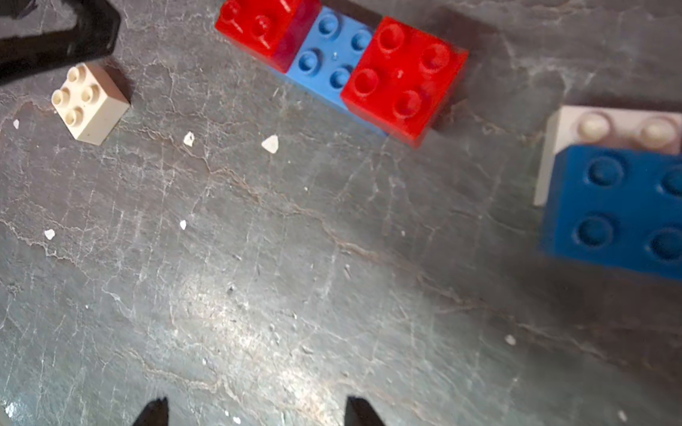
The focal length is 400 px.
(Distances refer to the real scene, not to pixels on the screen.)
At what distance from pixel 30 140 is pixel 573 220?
29.3 centimetres

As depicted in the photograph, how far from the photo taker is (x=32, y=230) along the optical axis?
22.9 cm

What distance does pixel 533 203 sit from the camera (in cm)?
17.7

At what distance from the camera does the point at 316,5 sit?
0.556ft

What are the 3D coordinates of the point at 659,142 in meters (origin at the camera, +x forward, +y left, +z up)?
(0.150, -0.095, 0.021)

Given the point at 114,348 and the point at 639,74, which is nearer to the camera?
the point at 639,74

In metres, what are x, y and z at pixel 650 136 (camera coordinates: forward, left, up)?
(0.151, -0.094, 0.023)

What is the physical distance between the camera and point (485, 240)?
18.0 centimetres

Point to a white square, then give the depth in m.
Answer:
(615,131), 0.154 m

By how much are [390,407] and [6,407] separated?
24.6cm

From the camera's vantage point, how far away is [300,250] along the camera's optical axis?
0.636 ft

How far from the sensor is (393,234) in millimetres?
186

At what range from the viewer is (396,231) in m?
0.186

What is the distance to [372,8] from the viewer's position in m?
0.191

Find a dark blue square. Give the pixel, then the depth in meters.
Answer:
(627, 212), 0.136 meters

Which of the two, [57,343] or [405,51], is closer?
[405,51]

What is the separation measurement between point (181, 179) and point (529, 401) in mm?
179

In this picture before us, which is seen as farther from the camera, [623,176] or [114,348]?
[114,348]

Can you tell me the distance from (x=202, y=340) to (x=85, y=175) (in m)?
0.120
